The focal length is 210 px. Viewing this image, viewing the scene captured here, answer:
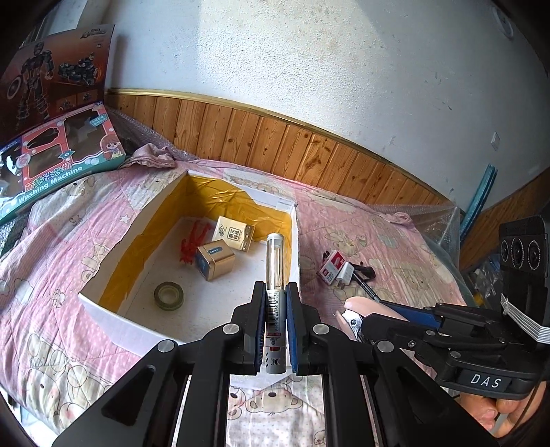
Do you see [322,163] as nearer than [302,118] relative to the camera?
No

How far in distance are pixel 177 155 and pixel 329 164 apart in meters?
0.546

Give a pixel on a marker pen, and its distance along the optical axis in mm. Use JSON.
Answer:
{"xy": [275, 275], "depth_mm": 116}

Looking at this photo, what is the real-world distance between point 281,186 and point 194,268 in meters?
0.464

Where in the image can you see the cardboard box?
(113,309)

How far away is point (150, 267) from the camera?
30.9 centimetres

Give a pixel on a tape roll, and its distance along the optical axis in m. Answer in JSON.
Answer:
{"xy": [168, 294], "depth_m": 0.290}

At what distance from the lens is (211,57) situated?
0.469 m

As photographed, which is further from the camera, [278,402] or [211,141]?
[211,141]

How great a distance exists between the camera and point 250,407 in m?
0.203

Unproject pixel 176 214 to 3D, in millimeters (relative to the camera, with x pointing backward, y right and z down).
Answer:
(-392, -196, -37)

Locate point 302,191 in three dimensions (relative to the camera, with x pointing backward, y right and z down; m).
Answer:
(-0.751, 0.101, -0.150)

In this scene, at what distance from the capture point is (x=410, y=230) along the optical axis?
814mm

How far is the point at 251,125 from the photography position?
62.7cm

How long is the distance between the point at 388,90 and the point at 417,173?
390 millimetres

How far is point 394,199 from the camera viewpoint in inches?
32.53

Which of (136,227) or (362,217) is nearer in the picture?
(136,227)

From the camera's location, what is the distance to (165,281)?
309mm

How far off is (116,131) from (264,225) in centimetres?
62.4

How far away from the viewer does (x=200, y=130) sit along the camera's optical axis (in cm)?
62.2
